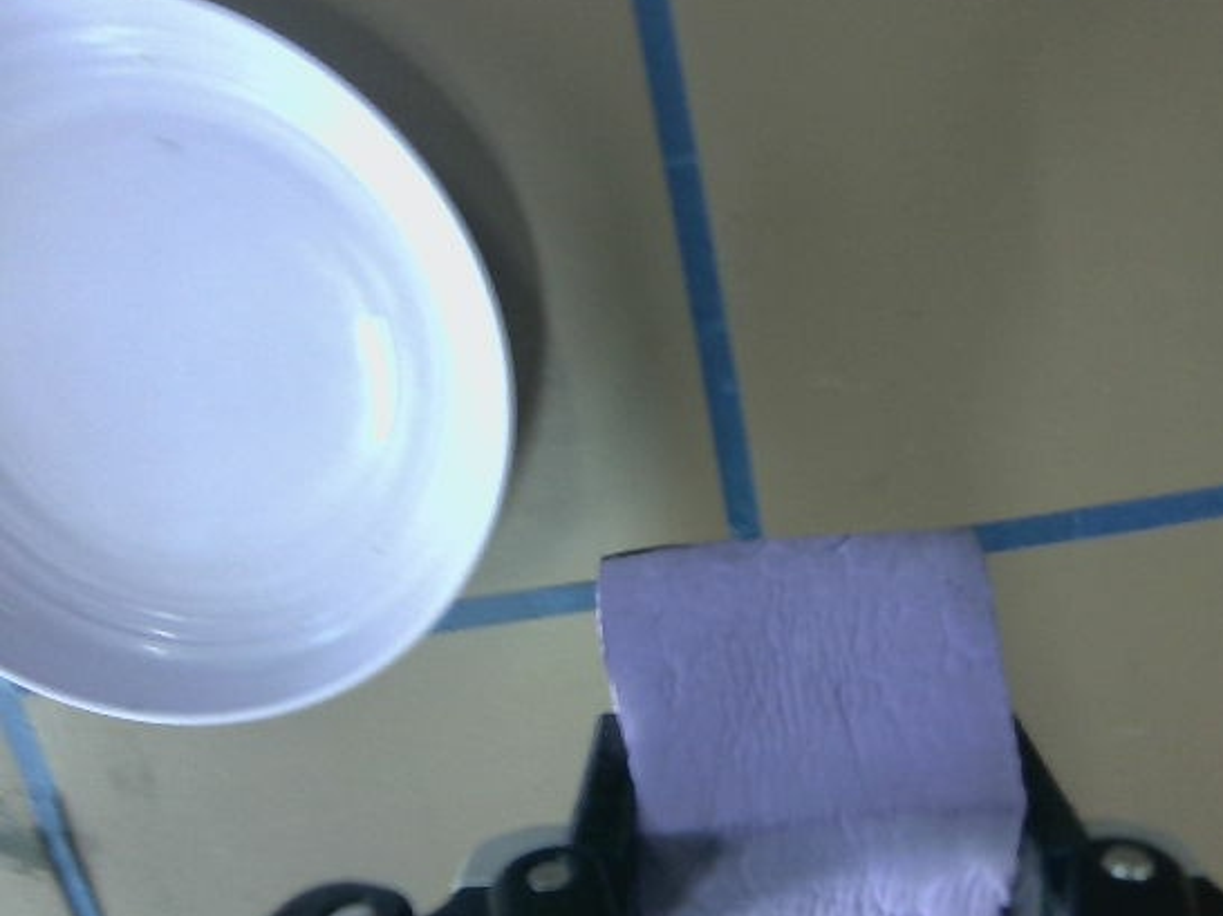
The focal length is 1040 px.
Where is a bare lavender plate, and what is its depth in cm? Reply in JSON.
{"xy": [200, 352], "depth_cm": 29.3}
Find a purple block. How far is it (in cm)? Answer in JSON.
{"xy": [809, 686], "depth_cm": 13.5}
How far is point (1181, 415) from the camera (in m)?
0.302
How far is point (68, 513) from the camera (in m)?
0.305
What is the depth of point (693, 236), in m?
0.288
